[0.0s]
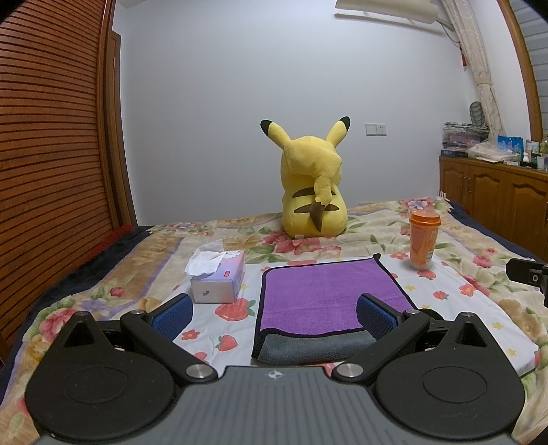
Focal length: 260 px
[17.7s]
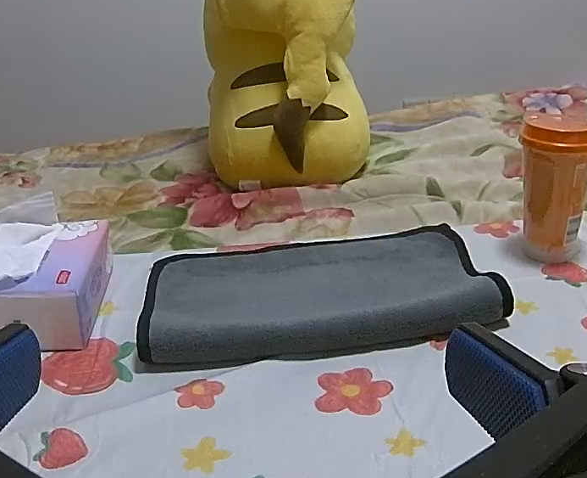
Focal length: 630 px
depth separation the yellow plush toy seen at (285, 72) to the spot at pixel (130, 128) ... 100.0 centimeters
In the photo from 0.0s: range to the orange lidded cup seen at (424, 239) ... 52.1 centimeters
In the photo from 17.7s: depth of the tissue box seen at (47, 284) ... 47.0 centimeters
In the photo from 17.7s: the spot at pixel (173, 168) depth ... 97.3 centimeters
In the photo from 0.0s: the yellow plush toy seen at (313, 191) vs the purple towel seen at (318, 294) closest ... the purple towel
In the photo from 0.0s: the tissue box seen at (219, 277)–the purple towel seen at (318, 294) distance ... 20.0 centimeters
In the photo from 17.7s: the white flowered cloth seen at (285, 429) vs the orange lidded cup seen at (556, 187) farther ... the orange lidded cup
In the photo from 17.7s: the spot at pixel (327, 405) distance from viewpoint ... 41.8 centimeters
